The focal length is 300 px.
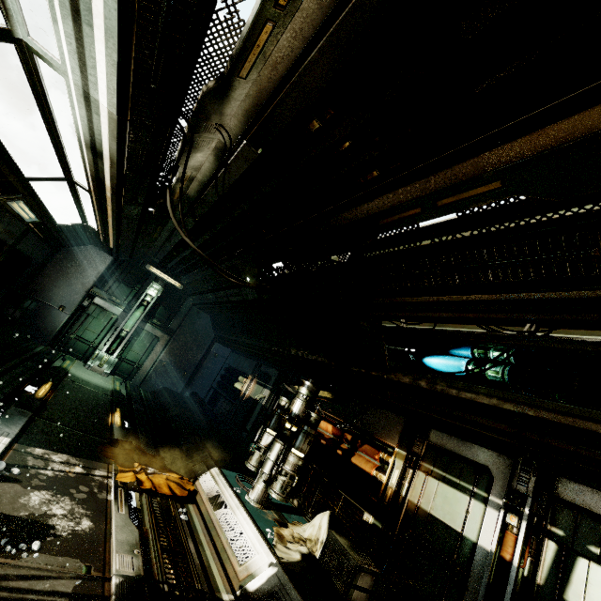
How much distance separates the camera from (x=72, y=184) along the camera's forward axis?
6.08m

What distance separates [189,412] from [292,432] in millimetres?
6335

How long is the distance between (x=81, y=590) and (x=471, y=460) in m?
5.02

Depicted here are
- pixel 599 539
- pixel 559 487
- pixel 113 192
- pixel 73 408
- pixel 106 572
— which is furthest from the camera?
pixel 73 408

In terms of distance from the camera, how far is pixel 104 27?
2.24m

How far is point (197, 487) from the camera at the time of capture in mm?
5891

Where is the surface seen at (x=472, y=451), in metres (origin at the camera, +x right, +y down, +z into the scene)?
(2.68, 2.34, 4.67)

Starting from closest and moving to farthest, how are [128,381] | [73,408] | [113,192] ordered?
1. [113,192]
2. [73,408]
3. [128,381]

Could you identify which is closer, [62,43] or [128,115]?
[62,43]

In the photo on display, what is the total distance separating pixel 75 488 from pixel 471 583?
5.40m

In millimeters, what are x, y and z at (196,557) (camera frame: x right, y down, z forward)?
(-1399, 3462, 4051)

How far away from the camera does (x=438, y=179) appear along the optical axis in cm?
282

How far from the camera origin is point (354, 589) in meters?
3.86

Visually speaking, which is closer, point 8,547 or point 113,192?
point 8,547

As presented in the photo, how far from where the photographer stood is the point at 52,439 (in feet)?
16.6

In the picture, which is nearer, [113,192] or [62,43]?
[62,43]

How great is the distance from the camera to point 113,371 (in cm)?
1218

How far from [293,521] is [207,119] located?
6587mm

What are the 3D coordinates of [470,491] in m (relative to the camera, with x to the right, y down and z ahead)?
(2.51, 2.82, 4.43)

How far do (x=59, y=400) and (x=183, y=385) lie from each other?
689cm

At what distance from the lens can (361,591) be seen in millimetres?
3893

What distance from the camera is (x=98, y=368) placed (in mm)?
11227

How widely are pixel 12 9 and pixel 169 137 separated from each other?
1.46 metres
